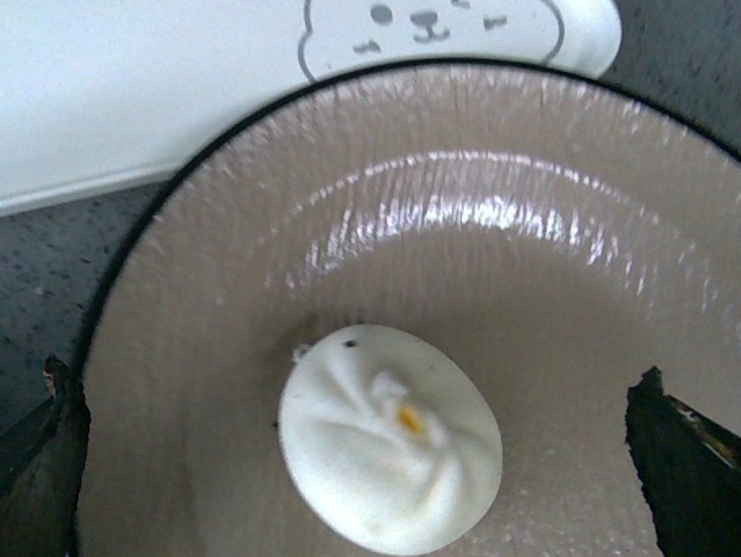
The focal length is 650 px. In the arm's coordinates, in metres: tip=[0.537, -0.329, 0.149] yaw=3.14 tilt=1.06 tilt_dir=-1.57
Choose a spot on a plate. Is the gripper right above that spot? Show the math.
Plate: at (537, 196)
Spot straight below the gripper: (322, 493)
Gap right in the picture: about 0.066 m
Gap up in the picture: about 0.086 m
Picture right, in the arm's axes = (cos(yaw), sin(yaw)) = (cos(3.14), sin(3.14)) = (-1.000, 0.002)
Picture up, in the arm's axes = (-sin(yaw), cos(yaw)) = (-0.002, -1.000)
Move = gap right * picture right + gap up * picture up = 0.066 * (-1.000, 0.002) + 0.086 * (-0.002, -1.000) = (-0.066, -0.086) m
Goal = tip + move = (0.537, -0.329) + (-0.066, -0.086) = (0.471, -0.415) m
Distance to move = sqrt((-0.066)^2 + (-0.086)^2) = 0.108 m
Lined up (within 0.02 m)? 0.108 >= 0.02, so no
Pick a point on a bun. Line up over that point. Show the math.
Bun: at (390, 438)
Spot straight below the gripper: (322, 493)
Gap right in the picture: about 0.016 m
Gap up in the picture: about 0.012 m
Picture right, in the arm's axes = (cos(yaw), sin(yaw)) = (cos(3.14), sin(3.14)) = (-1.000, 0.002)
Picture up, in the arm's axes = (-sin(yaw), cos(yaw)) = (-0.002, -1.000)
Move = gap right * picture right + gap up * picture up = 0.016 * (-1.000, 0.002) + 0.012 * (-0.002, -1.000) = (-0.016, -0.012) m
Goal = tip + move = (0.537, -0.329) + (-0.016, -0.012) = (0.521, -0.341) m
Distance to move = sqrt((-0.016)^2 + (-0.012)^2) = 0.02000 m
Lined up before the move (within 0.02 m)? 0.02000 >= 0.02, so no
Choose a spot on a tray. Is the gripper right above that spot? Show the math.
Tray: at (98, 51)
Spot straight below the gripper: (322, 493)
Gap right in the picture: about -0.084 m
Gap up in the picture: about 0.168 m
Picture right, in the arm's axes = (cos(yaw), sin(yaw)) = (cos(3.14), sin(3.14)) = (-1.000, 0.002)
Picture up, in the arm's axes = (-sin(yaw), cos(yaw)) = (-0.002, -1.000)
Move = gap right * picture right + gap up * picture up = -0.084 * (-1.000, 0.002) + 0.168 * (-0.002, -1.000) = (0.084, -0.168) m
Goal = tip + move = (0.537, -0.329) + (0.084, -0.168) = (0.621, -0.497) m
Distance to move = sqrt(0.084^2 + (-0.168)^2) = 0.188 m
Lined up (within 0.02 m)? 0.188 >= 0.02, so no
